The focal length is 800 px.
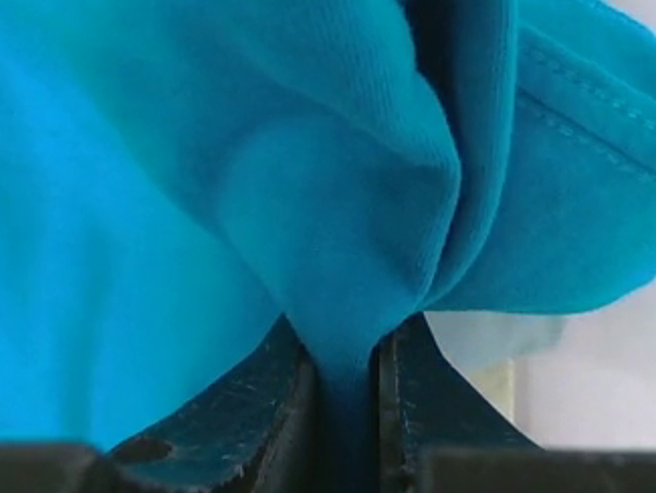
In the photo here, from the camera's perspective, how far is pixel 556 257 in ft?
0.424

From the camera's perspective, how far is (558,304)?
13.7cm

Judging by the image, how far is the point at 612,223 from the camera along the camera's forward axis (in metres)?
0.126

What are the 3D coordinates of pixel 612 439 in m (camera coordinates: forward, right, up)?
(0.381, 0.138, -0.094)

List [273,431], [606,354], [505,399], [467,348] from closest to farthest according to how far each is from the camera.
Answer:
[273,431], [467,348], [606,354], [505,399]

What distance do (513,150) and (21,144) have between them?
148mm

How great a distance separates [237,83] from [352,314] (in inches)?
1.57

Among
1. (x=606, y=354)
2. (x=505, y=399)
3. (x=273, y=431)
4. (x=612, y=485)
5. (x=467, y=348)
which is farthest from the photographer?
(x=505, y=399)

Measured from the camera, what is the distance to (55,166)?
0.215 meters

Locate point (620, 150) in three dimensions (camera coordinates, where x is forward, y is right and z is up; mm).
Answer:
(118, 45, 15)

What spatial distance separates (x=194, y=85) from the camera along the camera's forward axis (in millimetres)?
128

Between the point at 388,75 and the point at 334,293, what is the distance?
32 mm

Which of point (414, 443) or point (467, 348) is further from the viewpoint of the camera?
point (467, 348)

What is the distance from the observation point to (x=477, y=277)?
0.130 metres

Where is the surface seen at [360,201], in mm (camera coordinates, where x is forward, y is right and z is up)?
(115, 5, 7)

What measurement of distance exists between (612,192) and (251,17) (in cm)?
6.2

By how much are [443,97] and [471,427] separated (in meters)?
0.052

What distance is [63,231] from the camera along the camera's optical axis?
219 mm

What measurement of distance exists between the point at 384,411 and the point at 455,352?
10.36 inches

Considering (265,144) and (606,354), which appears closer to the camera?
(265,144)

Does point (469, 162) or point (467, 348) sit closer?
point (469, 162)

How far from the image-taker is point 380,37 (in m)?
0.107

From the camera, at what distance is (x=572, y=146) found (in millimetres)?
118
